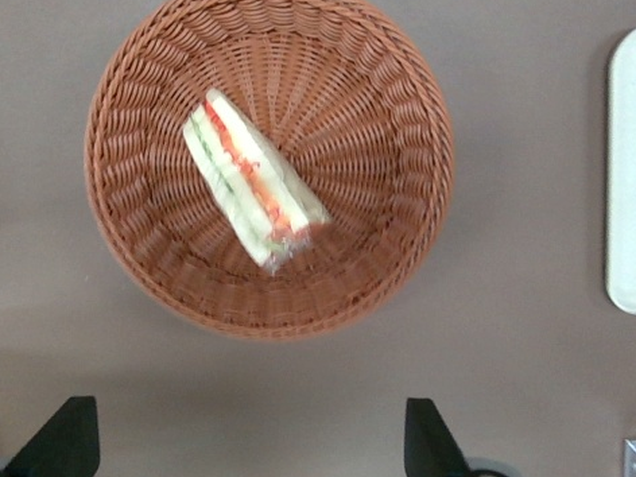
**Question:** Give the two-axis move, ignoring depth, that centers the gripper on the basket at x=399, y=82. (in mm) Roughly is fine.
**Answer:** right 95 / up 130

**Question:** From where the fingers are now, what move reaches the sandwich at x=251, y=182? Give all three directions. (in mm) Roughly is fine.
**Answer:** left 17 / up 56 / forward 219

**Question:** How far forward, along the gripper's axis, is the basket at x=399, y=82 from the tips of the jaws? (in mm) Roughly is fine. Digits only.
**Answer:** 266

